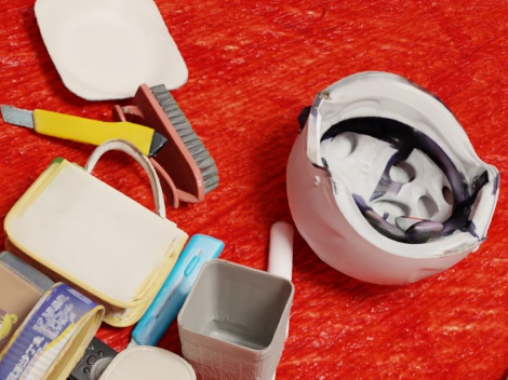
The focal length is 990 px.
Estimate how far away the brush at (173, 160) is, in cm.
109.8
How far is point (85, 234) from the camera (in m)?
0.977
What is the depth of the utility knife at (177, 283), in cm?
100.5
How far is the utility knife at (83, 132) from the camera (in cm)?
108.3
